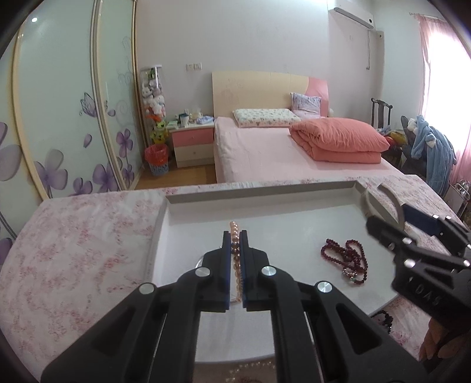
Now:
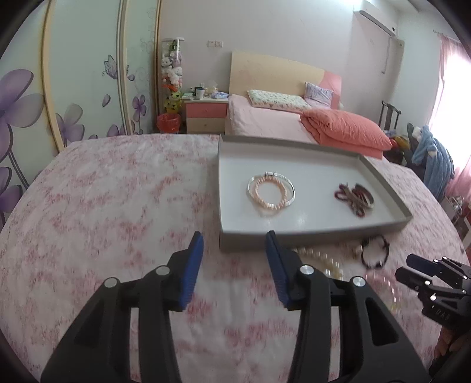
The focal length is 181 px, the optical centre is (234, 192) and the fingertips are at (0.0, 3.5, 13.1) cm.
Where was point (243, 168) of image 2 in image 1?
[195, 236]
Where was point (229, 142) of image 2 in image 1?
[177, 204]
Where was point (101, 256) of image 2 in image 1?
[61, 341]
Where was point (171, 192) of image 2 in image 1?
[111, 280]
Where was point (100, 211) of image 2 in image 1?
[57, 294]
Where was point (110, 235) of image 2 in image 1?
[65, 322]
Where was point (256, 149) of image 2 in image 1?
[211, 207]
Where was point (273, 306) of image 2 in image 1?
out of view
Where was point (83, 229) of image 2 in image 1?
[46, 311]
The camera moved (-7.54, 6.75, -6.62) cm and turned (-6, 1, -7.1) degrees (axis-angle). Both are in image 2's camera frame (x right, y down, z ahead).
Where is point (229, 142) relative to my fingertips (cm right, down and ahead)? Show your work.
Same point in image 1: (177, 204)
Lens distortion: small
Without the rotation = (177, 204) rotated by (6, -1, 7.1) degrees = (174, 178)
Shift in x = 174 - 229 = -55 px
Pixels from centre = 174 - 234 = -60 px
Depth = (focal length · move right - pixels from centre · move ahead) / shift = (181 · (-7.54) - (-60) · (-6.62)) / (-55) = (-1364.74 - 397.2) / (-55) = -1761.94 / (-55) = 32.0 cm
Right of the camera = (x - centre x) · depth / focal length = (229 - 234) · 32.0 / 181 = -0.9 cm
Down from the camera = (y - centre y) · depth / focal length = (142 - 192) · 32.0 / 181 = -8.8 cm
From the fingertips = (right, down, depth) - fingertips = (-0.9, -8.8, 32.0) - (0.0, 3.5, 13.1) = (-0.9, -12.3, 18.9) cm
Would closing now pinch that exact spot? no
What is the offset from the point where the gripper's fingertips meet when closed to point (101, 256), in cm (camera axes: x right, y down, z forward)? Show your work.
Same point in image 1: (61, 341)
Lens distortion: too large to triangulate
Depth ≈ 14.8 cm
Right of the camera ≈ -14.5 cm
Down from the camera ≈ 7.0 cm
From the fingertips = (right, down, depth) - fingertips = (-14.5, 7.0, 14.8) - (0.0, 3.5, 13.1) = (-14.5, 3.5, 1.7) cm
Would closing now pinch that exact spot? no
